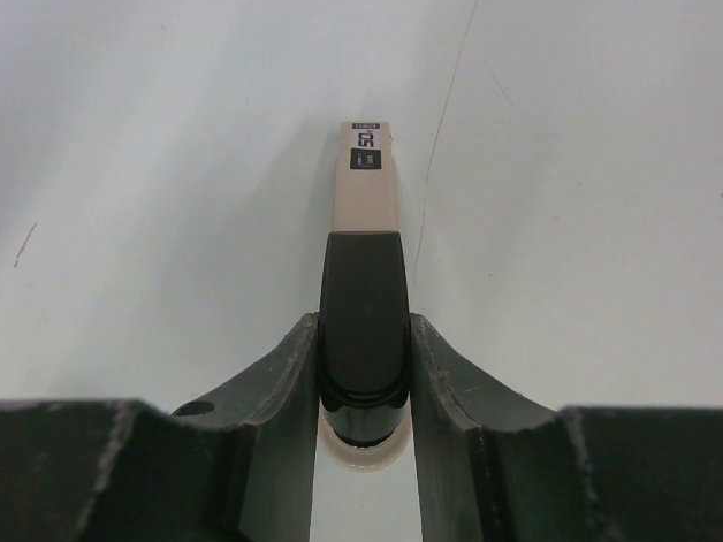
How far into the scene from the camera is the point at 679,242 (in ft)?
0.750

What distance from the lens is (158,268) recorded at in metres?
0.234

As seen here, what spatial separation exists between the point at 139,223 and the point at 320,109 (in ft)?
0.379

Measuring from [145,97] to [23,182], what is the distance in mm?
81

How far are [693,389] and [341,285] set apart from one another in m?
0.186

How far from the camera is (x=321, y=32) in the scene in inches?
10.38

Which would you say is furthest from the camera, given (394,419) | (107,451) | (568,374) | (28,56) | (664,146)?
(28,56)

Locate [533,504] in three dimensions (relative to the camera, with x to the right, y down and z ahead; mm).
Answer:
(15, 21, 39)

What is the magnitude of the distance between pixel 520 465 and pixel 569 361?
19.7cm

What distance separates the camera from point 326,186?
0.241m

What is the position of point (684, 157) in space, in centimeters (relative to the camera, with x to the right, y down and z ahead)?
(17.5, -6.2, 23.9)

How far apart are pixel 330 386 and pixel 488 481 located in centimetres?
8.0

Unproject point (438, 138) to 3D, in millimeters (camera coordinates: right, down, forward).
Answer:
(42, -72, 245)

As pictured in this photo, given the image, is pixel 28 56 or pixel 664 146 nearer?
pixel 664 146

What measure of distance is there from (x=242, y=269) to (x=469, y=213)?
0.121 meters

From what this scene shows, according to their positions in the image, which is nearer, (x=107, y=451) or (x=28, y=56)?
(x=107, y=451)

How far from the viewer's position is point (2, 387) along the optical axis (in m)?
0.222

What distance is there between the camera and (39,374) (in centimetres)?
22.3

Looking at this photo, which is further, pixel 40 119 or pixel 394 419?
pixel 40 119

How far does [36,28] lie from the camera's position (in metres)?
0.270

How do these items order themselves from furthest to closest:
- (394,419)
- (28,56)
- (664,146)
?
(28,56), (664,146), (394,419)

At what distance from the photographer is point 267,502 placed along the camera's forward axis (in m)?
0.066

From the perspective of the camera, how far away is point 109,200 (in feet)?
0.798
